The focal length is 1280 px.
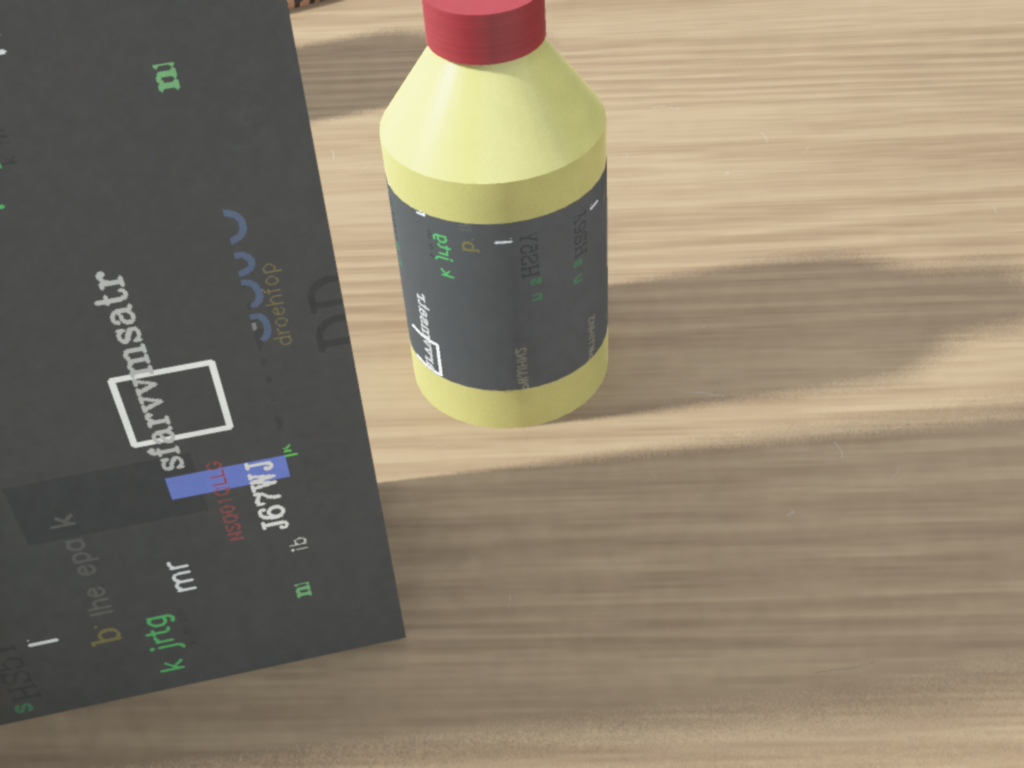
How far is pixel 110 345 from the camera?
0.787 feet

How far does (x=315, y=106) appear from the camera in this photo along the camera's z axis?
0.512 meters

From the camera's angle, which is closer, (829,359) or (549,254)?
(549,254)

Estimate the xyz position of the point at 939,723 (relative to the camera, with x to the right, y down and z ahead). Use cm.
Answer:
(9.8, 7.8, 29.2)

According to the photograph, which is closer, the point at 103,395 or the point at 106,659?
the point at 103,395

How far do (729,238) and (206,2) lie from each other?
0.261m

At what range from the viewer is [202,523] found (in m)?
0.276

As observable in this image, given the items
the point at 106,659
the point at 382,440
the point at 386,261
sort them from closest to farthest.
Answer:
the point at 106,659
the point at 382,440
the point at 386,261

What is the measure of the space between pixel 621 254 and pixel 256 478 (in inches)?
7.60

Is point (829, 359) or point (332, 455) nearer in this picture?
point (332, 455)

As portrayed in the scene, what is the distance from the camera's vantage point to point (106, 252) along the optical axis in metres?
0.226

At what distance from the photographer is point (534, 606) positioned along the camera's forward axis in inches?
12.73

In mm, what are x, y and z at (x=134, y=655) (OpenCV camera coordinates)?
(-88, 63, 299)

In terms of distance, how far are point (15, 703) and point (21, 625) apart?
29mm

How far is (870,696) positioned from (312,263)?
0.165 meters

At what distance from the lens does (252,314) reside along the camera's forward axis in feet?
0.795

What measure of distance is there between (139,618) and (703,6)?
0.381 m

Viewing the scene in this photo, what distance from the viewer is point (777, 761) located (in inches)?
11.33

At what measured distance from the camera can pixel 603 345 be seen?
0.376 meters

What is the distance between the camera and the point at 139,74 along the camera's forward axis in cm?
20.6

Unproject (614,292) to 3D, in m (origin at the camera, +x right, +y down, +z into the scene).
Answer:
(0.033, -0.030, 0.414)

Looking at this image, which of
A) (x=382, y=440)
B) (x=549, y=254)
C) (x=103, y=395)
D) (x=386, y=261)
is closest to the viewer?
(x=103, y=395)

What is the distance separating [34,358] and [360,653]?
4.62 inches
